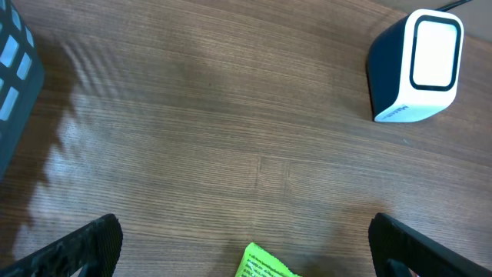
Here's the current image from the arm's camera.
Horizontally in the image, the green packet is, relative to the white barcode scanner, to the left.
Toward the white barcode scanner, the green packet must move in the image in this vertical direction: up.
